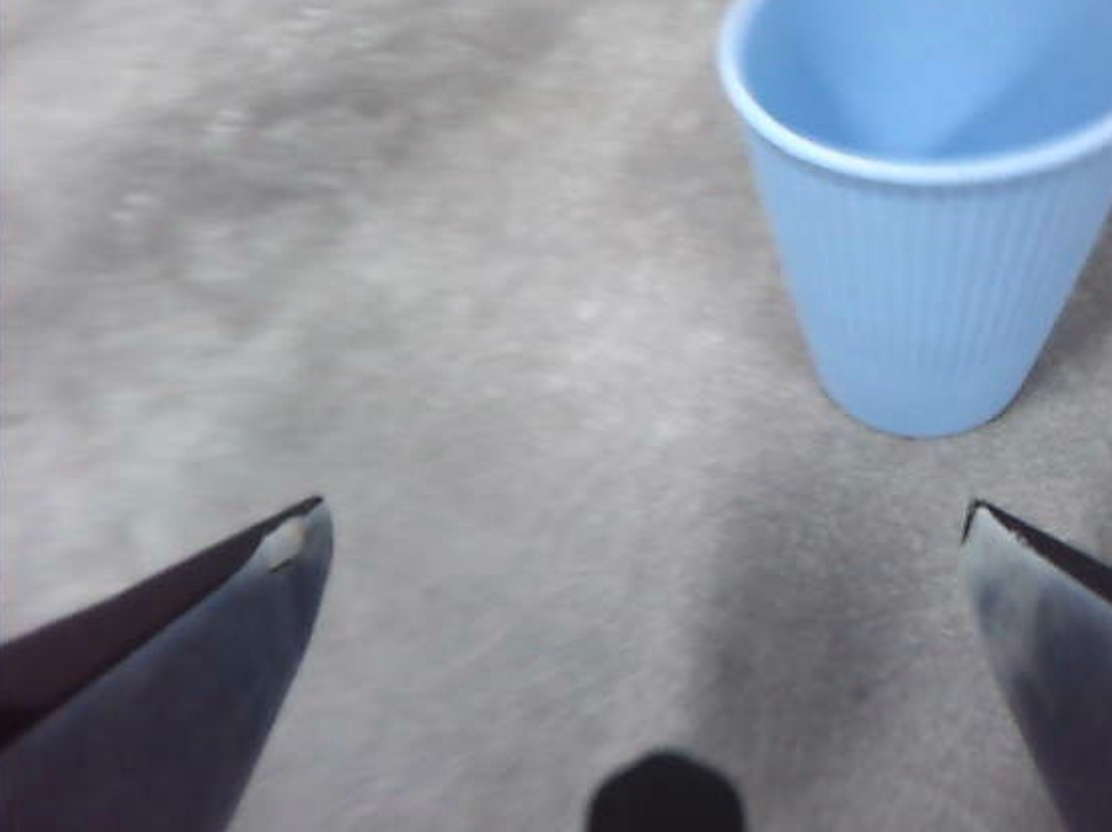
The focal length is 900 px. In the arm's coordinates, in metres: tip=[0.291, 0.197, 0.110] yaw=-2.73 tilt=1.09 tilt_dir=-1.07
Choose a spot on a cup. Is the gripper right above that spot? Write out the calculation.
Cup: pixel (950, 73)
Where the gripper would land: (717, 736)
Offset right in the picture: about 0.067 m
Offset up in the picture: about 0.118 m
Picture right, in the arm's axes = (cos(yaw), sin(yaw)) = (cos(-2.73), sin(-2.73)) = (-0.916, -0.400)
Picture up, in the arm's axes = (-sin(yaw), cos(yaw)) = (0.400, -0.916)
Move = offset right * picture right + offset up * picture up = 0.067 * (-0.916, -0.400) + 0.118 * (0.400, -0.916) = (-0.014, -0.135) m
Goal = tip + move = (0.291, 0.197) + (-0.014, -0.135) = (0.277, 0.062) m
Distance to move = sqrt((-0.014)^2 + (-0.135)^2) = 0.136 m
Lined up (within 0.02 m)? 0.136 >= 0.02, so no
